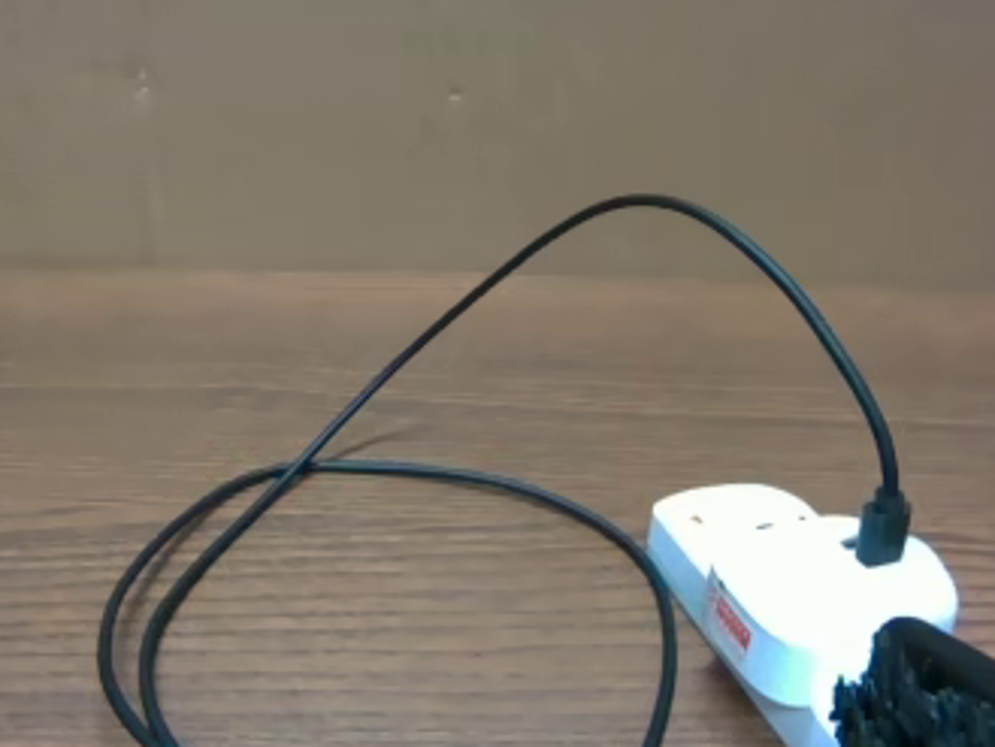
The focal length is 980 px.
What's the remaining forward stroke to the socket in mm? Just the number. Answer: 158
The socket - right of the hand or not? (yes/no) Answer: yes
